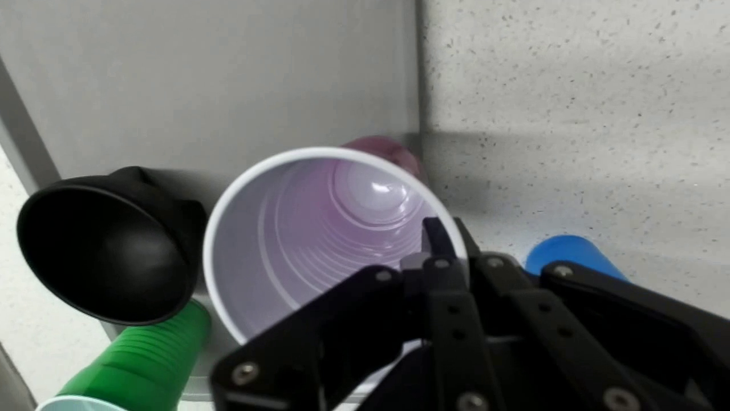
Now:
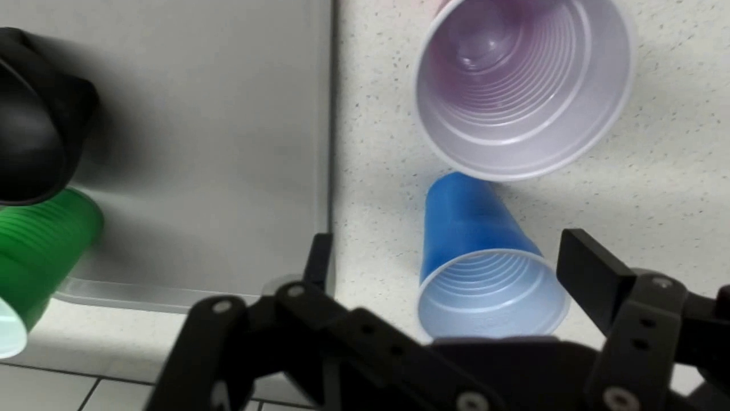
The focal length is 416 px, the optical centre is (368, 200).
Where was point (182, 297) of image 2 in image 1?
hidden
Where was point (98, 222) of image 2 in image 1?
[208, 324]
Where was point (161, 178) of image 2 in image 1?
hidden
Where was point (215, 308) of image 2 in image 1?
on the gripper
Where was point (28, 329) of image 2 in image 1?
out of view
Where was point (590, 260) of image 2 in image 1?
on the gripper
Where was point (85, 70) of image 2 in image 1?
[194, 192]
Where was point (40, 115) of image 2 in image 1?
[162, 240]
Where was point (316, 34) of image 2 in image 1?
[403, 134]
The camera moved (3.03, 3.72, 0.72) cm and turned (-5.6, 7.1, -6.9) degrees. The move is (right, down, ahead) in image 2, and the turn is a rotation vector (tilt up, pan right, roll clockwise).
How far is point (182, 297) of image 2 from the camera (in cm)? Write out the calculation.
Match in image 1: hidden, so can't triangulate
Estimated depth: about 42.1 cm
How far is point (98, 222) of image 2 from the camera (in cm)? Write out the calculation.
Match in image 1: (208, 324)
Lens distortion: small
Without the rotation = (208, 324) rotated by (5.6, -7.1, 6.9) degrees = (138, 263)
Parallax in y = 263 - 222 = 41 px
Pixels from centre = 263 - 200 = 63 px
Depth = (focal length * move down - pixels from centre * move ahead) / parallax = (416 * 3.72 - 63 * 0.72) / 41 = (1547.52 - 45.36) / 41 = 1502.16 / 41 = 36.6 cm
